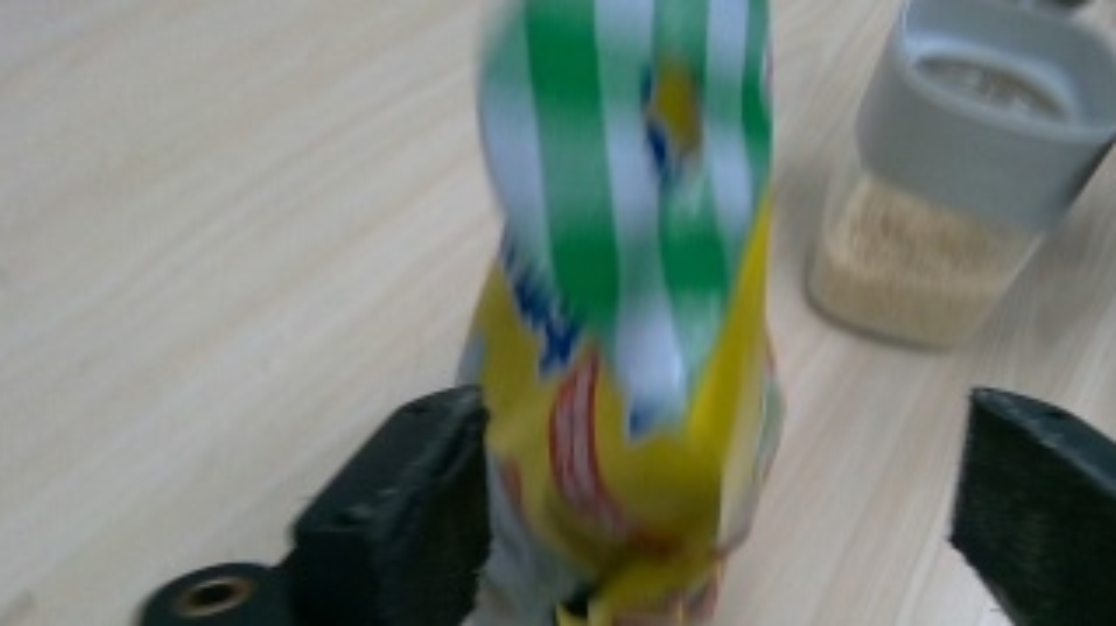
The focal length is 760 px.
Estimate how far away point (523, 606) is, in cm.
18.7
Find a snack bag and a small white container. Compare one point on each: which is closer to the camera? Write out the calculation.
Snack bag: at (592, 382), depth ~ 12.7 cm
Small white container: at (907, 225), depth ~ 25.6 cm
Depths: 12.7 < 25.6
Closer to the camera: snack bag
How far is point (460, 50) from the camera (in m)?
0.38
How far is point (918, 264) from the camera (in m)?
0.27
